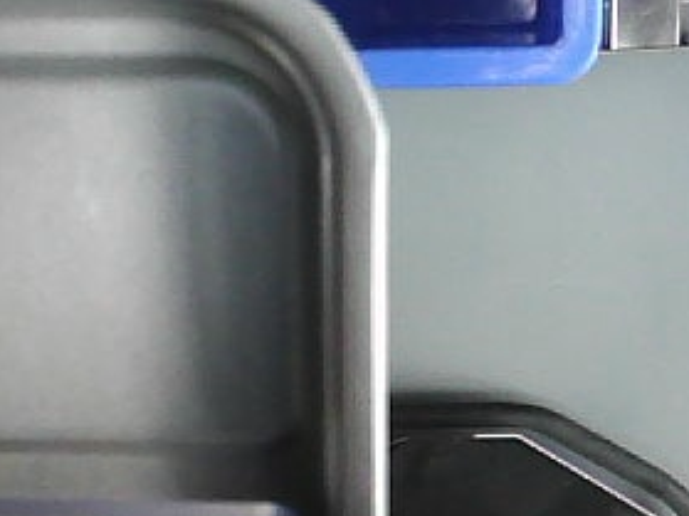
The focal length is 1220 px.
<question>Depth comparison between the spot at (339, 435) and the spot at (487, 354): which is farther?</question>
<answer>the spot at (487, 354)</answer>
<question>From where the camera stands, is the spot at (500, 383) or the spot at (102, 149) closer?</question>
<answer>the spot at (102, 149)</answer>
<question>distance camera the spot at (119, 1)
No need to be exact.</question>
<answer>12cm</answer>
